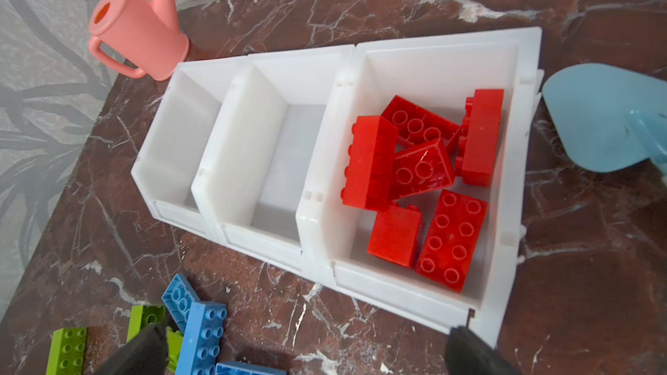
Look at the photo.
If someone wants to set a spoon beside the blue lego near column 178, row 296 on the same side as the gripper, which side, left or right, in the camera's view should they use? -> right
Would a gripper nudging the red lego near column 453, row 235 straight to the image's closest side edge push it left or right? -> right
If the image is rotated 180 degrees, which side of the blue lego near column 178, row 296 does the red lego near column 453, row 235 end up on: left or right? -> left
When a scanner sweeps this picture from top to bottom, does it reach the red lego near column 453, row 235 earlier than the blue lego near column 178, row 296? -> yes
